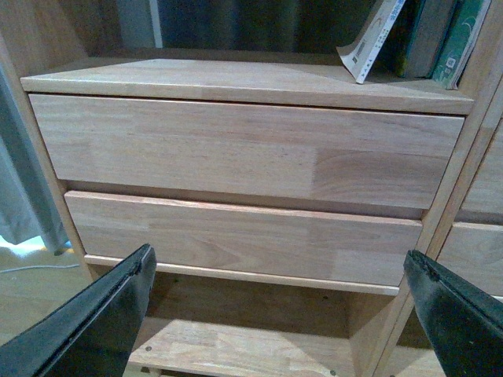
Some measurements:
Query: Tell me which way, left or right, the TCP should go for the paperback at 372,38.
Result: right
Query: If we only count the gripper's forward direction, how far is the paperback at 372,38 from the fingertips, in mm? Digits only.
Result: 355
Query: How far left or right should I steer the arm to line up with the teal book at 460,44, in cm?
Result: right: 24.0
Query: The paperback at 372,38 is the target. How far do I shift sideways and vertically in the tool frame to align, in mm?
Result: right: 143 and up: 41
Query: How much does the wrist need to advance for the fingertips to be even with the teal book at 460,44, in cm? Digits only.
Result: 33.0
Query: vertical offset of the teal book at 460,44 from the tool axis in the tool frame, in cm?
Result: up: 3.7
